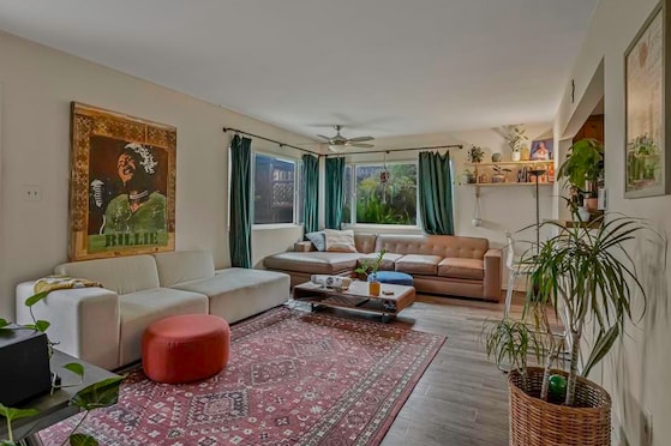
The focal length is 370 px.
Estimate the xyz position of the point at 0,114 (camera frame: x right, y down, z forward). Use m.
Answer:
(-2.54, -0.83, 2.73)

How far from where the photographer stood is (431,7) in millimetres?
2361

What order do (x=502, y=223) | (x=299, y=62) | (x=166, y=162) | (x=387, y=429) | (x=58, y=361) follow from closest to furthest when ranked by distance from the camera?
(x=58, y=361) → (x=387, y=429) → (x=299, y=62) → (x=166, y=162) → (x=502, y=223)

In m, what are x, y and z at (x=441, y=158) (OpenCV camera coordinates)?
(1.70, -1.04, 5.97)

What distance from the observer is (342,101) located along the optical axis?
4408mm

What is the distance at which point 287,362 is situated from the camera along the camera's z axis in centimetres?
297

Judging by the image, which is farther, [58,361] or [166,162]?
[166,162]

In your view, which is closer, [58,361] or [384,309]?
[58,361]

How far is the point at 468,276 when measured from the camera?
5.10m

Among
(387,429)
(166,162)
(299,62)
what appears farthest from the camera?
(166,162)

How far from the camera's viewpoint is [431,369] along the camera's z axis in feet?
9.58

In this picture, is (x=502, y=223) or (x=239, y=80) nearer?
(x=239, y=80)

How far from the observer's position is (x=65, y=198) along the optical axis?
125 inches

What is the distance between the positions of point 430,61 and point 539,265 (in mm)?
2306

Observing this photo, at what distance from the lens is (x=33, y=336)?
102 cm

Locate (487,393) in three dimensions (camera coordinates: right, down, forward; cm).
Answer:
(104, 116, 256)

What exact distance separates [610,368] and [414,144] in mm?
4888

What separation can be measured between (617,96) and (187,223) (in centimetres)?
409

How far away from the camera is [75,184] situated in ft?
10.6

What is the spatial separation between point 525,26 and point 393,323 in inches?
116

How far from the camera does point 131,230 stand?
3.71 meters

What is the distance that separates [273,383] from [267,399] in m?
0.23

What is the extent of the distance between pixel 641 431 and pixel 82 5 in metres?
3.72
